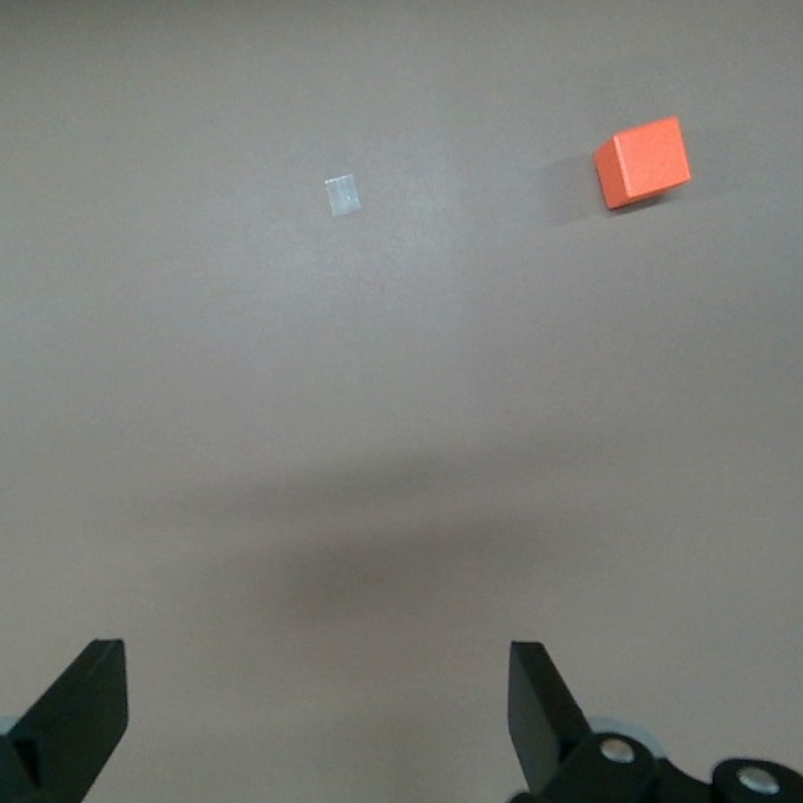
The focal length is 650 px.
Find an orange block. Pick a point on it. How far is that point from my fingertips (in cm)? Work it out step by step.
Where the fingertips would meet: at (320, 654), depth ≈ 16.4 cm
Orange block: at (641, 163), depth ≈ 48.7 cm
Ahead = object depth - fingertip depth = 48.7 - 16.4 = 32.3 cm
Right of the fingertips ≈ 22.2 cm
Down from the fingertips ≈ -24.8 cm
Straight-line distance = √(ahead² + right² + down²) = √(32.3² + 22.2² + (-24.8)²) = 46.4 cm
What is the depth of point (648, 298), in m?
0.543
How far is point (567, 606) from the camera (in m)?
0.579
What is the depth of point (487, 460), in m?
0.565
